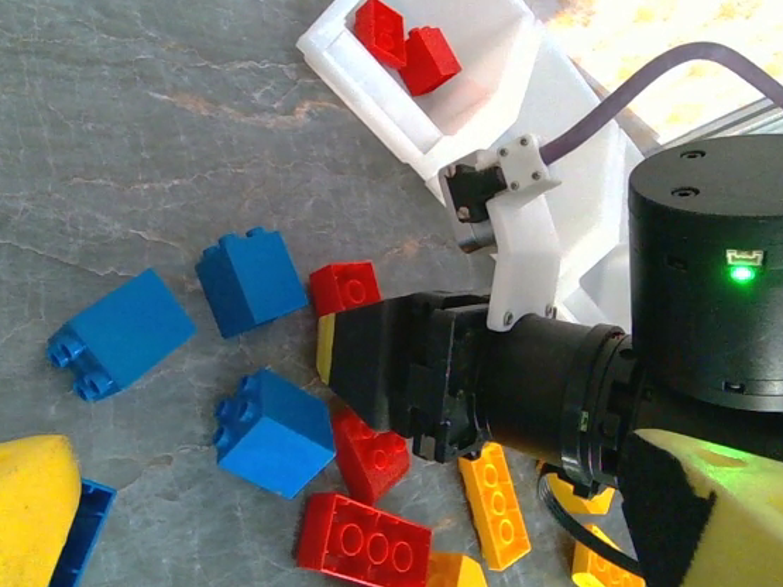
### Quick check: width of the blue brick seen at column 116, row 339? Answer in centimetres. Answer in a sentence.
The blue brick seen at column 116, row 339 is approximately 3.1 cm in width.

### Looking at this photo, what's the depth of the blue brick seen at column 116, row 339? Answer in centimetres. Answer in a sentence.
The distance between the lens and the blue brick seen at column 116, row 339 is 20.2 cm.

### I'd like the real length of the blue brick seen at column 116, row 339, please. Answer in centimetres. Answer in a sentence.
Tip to tip, the blue brick seen at column 116, row 339 measures about 4.7 cm.

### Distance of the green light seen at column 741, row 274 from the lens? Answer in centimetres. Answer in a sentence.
The distance from the camera to the green light seen at column 741, row 274 is 13.3 cm.

